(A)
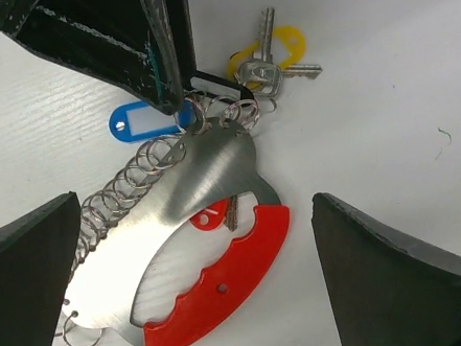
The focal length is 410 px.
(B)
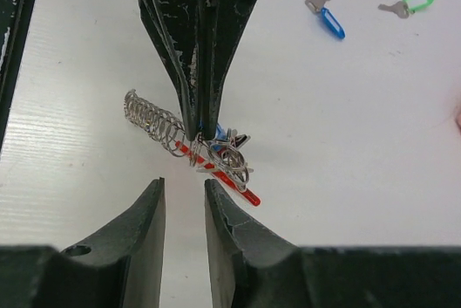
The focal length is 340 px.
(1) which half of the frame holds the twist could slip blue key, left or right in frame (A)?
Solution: Left.
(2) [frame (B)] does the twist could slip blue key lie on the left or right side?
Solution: Right.
